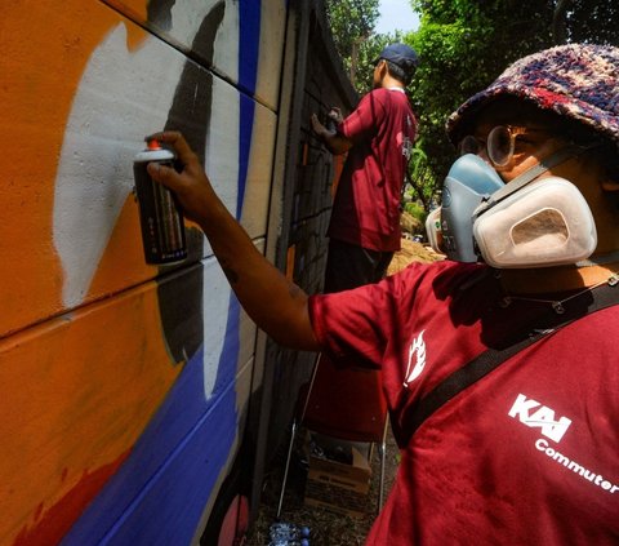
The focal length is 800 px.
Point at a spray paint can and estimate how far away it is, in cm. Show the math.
Location: (159, 209)
Edges: (148, 141), (167, 262)
Apparent size = sqrt((167 - 148)**2 + (262 - 141)**2) = 122 px
Physical size ~ 19.1 cm
Depth = focal length * physical size / apparent size = 800 * 19.1 / 122 = 125.2 cm
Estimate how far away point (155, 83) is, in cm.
128.4
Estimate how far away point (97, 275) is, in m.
1.219
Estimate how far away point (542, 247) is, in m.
1.272
